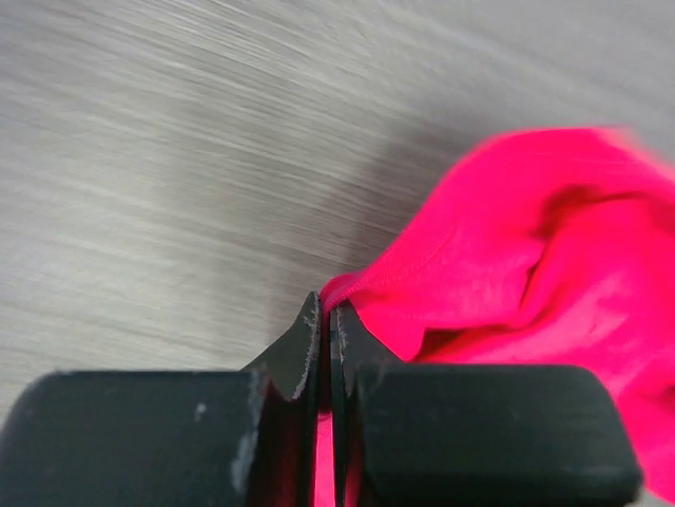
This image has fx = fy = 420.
Judging by eye, the spot at (x=263, y=231) is 0.23m from the camera.
From where the picture was taken, the spot at (x=577, y=226) is about 0.24m away.
Measured in 3D, the distance from the spot at (x=246, y=117) to the spot at (x=263, y=231) is 0.06m.
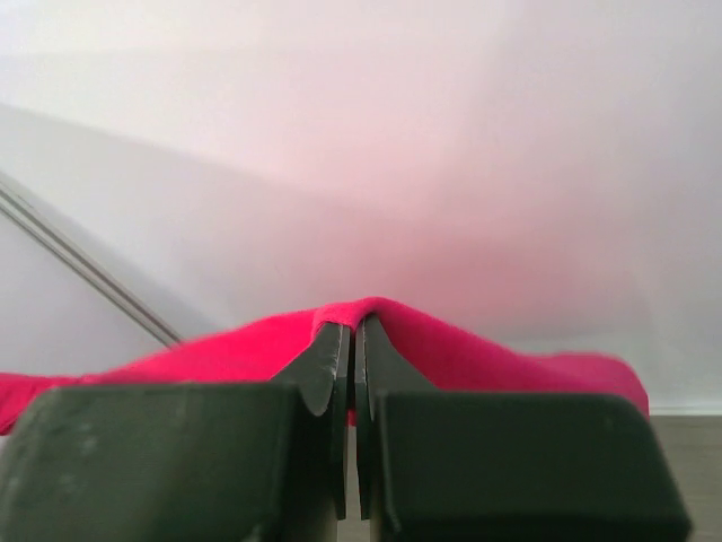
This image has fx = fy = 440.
Judging by eye, the spot at (x=630, y=316) is 0.49m from the camera.
From where the picture was taken, the spot at (x=68, y=155) is about 0.62m away.
Measured in 3D, the distance from the spot at (x=68, y=155) to the spot at (x=430, y=18) is 0.55m.
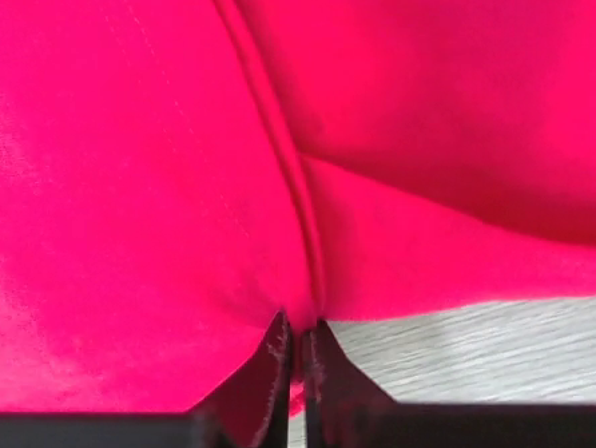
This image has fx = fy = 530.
Judging by eye, the spot at (x=186, y=369) is 0.16m from the camera.
From where the picture was taken, the spot at (x=171, y=150) is about 0.13m away.
Measured in 3D, the distance from the spot at (x=103, y=209) to the spot at (x=186, y=369) is 0.05m.
